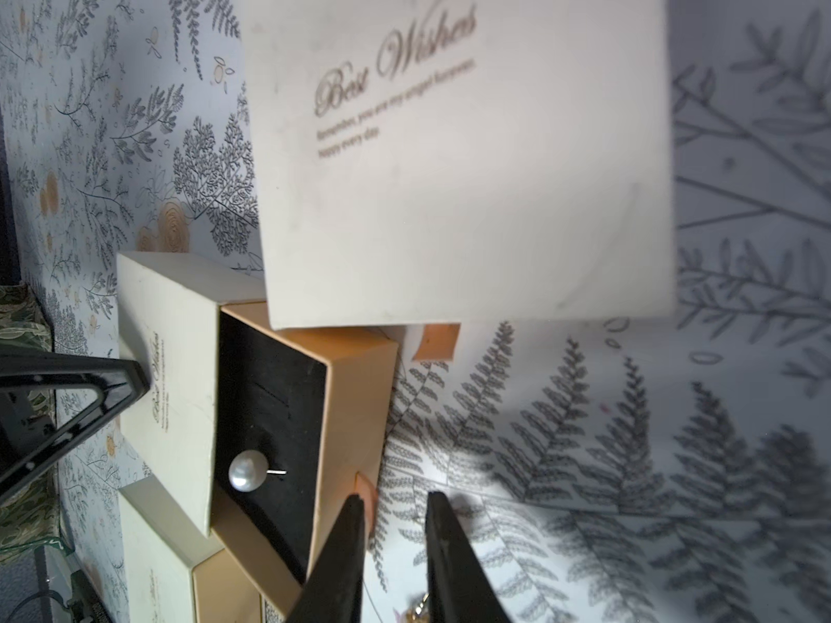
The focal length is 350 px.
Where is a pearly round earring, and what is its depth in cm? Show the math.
Position in the image: (249, 470)
Edges: (244, 451), (261, 484)
Span in the image = √((261 − 244)² + (484 − 451)²) = 37 px
True span ≈ 1.3 cm
Distance from the camera = focal length × true span ÷ span in the image = 350 × 1.3 ÷ 37 = 12.3 cm
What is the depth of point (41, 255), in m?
0.408
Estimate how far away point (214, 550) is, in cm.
16.2
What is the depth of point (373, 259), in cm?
7.7
